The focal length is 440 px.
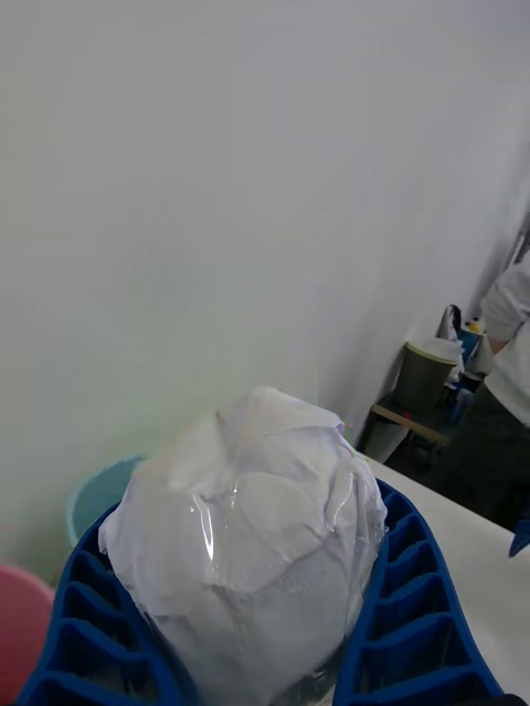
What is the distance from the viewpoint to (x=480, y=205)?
6.226ft

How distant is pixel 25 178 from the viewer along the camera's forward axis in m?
0.316

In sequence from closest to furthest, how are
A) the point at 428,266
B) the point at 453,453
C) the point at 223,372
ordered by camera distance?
the point at 223,372 < the point at 453,453 < the point at 428,266

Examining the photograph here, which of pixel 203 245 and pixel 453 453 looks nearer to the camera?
pixel 203 245

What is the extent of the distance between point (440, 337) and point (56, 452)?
2207 millimetres

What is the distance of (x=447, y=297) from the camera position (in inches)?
82.65

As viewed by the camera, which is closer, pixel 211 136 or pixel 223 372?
pixel 211 136

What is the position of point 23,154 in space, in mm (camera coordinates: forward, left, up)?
(309, 172, 144)

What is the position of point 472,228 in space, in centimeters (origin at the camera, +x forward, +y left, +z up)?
(192.9, -93.2, 56.7)

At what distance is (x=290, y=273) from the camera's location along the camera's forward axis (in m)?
0.701

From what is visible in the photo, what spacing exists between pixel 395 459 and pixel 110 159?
104.89 inches

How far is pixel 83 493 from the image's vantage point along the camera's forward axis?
346mm

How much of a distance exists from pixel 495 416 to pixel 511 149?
5.062ft

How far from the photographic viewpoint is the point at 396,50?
2.338ft

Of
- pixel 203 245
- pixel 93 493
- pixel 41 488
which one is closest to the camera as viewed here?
pixel 93 493

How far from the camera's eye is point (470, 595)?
65.5 centimetres

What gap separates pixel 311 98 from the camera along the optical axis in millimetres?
567

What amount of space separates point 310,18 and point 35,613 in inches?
25.01

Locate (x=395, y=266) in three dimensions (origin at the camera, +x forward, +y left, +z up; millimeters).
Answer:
(1176, -359, 242)

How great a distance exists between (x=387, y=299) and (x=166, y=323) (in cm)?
86.9

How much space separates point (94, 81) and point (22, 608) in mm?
371

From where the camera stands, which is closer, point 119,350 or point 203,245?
point 119,350

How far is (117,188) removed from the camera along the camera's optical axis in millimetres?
382
